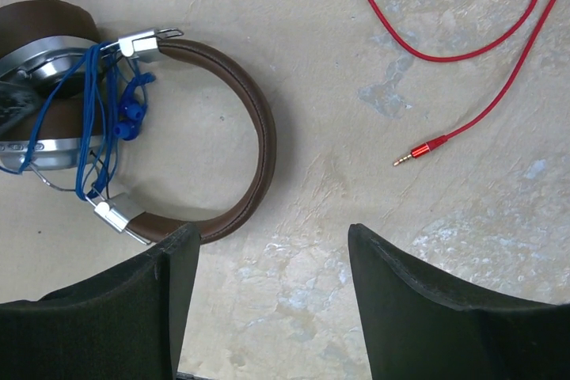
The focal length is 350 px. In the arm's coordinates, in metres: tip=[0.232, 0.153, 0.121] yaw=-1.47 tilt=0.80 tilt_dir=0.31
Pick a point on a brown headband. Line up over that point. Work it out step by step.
Brown headband: pixel (256, 119)
Spot straight below the gripper: (306, 198)
Offset right in the image ≈ -0.029 m
Offset up in the image ≈ 0.056 m
Image right, in the arm's axes = (cos(yaw), sin(yaw)) = (cos(-1.47), sin(-1.47)) = (0.101, -0.995)
Image up, in the arm's axes = (-sin(yaw), cos(yaw)) = (0.995, 0.101)
Move = offset right × image right + offset up × image up = -0.029 × (0.101, -0.995) + 0.056 × (0.995, 0.101) = (0.053, 0.035) m
Target = tip + move = (0.232, 0.153) + (0.053, 0.035) = (0.285, 0.188) m
Distance to move = √(0.053² + 0.035²) = 0.064 m
Lined up before the move (within 0.02 m)? 0.064 ≥ 0.02, so no
